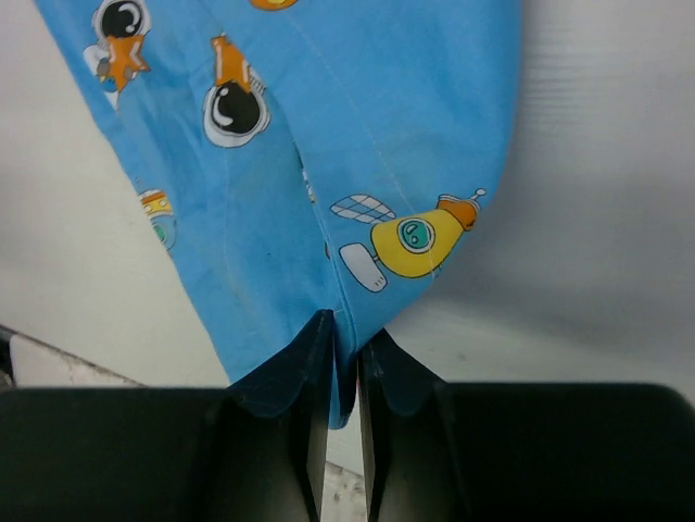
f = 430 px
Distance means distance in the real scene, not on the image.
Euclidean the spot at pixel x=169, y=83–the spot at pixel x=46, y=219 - 16.7 centimeters.
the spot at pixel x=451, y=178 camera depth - 15.9 centimeters.
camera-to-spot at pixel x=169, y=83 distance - 23.0 centimeters.
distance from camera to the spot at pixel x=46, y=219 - 31.5 centimeters.
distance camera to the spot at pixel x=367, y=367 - 9.4 centimeters.
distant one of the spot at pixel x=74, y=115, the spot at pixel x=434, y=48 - The spot at pixel x=74, y=115.
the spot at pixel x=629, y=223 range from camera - 16.7 centimeters.
